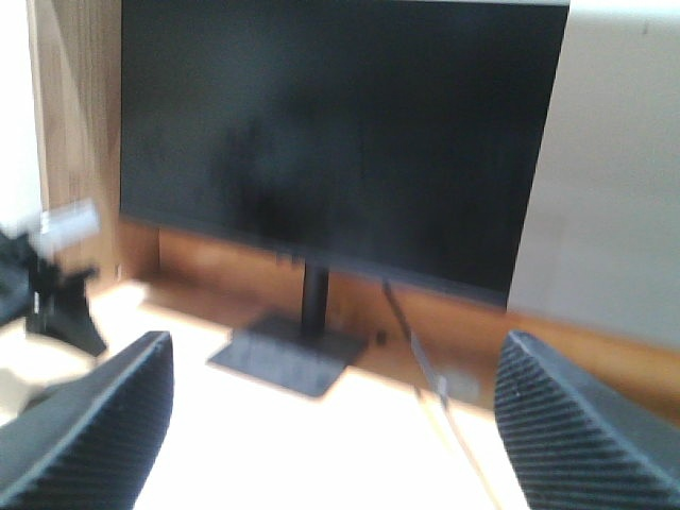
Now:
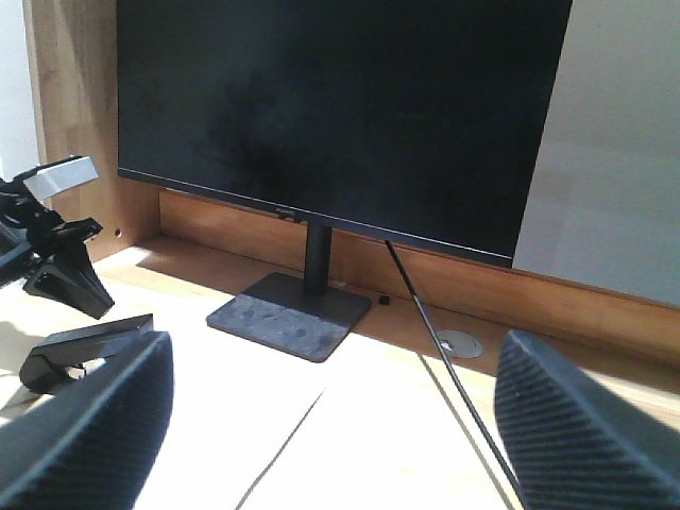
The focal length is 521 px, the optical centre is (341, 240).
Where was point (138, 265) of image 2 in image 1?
[138, 303]
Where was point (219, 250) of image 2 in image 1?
[218, 289]
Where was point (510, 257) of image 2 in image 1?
[504, 299]
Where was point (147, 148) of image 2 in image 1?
[148, 191]
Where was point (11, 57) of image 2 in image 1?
[17, 105]
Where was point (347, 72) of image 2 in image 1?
[343, 120]
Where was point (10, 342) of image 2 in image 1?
[9, 388]
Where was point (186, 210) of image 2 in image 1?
[185, 250]
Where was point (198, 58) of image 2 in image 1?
[199, 106]
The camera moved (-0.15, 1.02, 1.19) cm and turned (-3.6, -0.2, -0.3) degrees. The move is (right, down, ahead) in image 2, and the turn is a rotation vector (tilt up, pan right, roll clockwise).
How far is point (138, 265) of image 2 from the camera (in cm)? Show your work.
Same point in image 1: (138, 303)
Lens distortion: small
Corrected for the turn = (138, 303) rotated by (3.6, 0.2, 0.3) degrees = (141, 269)
Shift in y = 269 − 265 = 4 px, too small to triangulate
Depth by eye ≈ 81.7 cm
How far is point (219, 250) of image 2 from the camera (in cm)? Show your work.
Same point in image 1: (218, 289)
Lens distortion: small
Corrected for the turn = (218, 289) rotated by (3.6, 0.2, 0.3) degrees = (220, 255)
Shift in y = 255 − 250 = 5 px, too small to triangulate
Depth by eye ≈ 89.8 cm
